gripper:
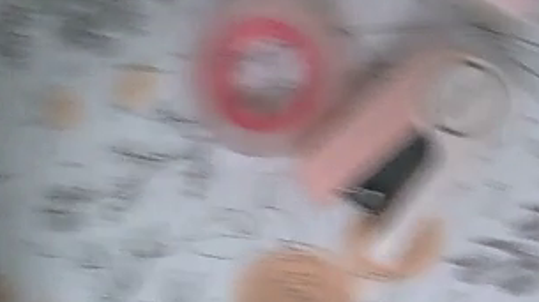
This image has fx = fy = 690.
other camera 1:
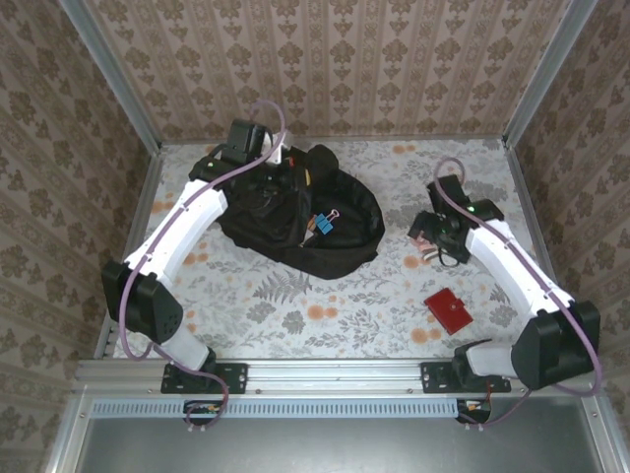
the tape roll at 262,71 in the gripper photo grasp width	5 centimeters.
